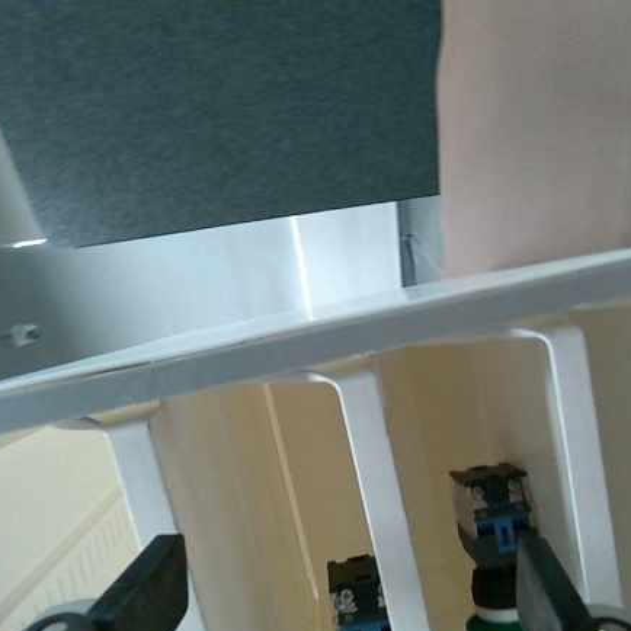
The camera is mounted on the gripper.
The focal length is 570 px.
Question for the scene: gripper goes 12 cm ahead in its facing direction — is the green cap @ column 497, row 630 still beyond it? Return JSON.
=> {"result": false}
Current distance from fingertips to the drawer fronts @ column 370, row 481 in centimetres? Return JSON.
=> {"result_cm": 2.5}
Left or right: where is the green cap @ column 497, row 630 relative to the jaws? Return JSON.
=> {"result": "right"}
in gripper-cam coordinates, is the green cap @ column 497, row 630 an up move or a down move? Return JSON.
=> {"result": "down"}
